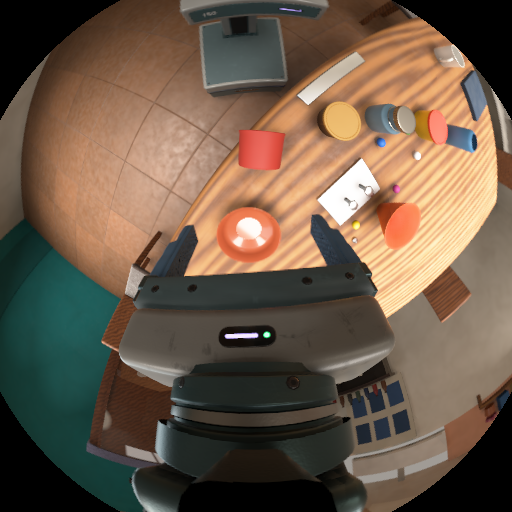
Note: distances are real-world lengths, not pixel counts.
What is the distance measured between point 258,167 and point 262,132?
71 millimetres

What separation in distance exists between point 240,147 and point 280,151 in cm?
8.1

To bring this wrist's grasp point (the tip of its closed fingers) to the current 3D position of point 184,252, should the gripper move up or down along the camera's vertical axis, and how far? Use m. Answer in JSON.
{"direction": "down", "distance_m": 0.024}

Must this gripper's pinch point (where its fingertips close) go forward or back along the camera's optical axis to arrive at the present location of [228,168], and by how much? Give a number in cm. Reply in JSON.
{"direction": "forward", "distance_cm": 22.9}

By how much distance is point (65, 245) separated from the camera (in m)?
1.37

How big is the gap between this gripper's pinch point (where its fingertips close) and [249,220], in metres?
0.32

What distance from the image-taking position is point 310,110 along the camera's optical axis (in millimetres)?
297

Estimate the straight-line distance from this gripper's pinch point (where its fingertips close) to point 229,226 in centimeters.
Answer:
32.6

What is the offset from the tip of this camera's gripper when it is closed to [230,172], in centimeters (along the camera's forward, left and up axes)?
(23.6, 6.0, 18.1)

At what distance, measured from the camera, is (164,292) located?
0.237 feet

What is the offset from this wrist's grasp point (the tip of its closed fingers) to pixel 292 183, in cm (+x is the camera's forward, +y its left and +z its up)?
(25.6, -9.7, 16.0)

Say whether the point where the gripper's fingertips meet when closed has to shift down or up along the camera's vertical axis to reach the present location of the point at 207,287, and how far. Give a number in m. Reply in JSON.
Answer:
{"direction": "down", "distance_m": 0.040}

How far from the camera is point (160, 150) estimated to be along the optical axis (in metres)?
0.95

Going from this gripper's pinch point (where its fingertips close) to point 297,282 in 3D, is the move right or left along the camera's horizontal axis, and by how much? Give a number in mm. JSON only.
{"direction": "right", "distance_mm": 21}

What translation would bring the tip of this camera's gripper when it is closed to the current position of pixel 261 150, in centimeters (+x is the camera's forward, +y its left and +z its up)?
(12.6, -1.3, 17.2)

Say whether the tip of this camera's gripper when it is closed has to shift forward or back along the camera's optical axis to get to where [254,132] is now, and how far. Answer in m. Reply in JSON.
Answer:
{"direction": "forward", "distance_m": 0.103}

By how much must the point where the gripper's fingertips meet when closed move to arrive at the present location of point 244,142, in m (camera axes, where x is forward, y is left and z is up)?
(0.126, 0.019, 0.193)

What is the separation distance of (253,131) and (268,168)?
3.18 inches

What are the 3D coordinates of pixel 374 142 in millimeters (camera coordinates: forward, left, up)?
(328, -324, 310)

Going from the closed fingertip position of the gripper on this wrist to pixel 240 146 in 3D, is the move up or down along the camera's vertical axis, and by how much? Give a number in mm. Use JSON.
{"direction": "up", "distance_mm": 194}
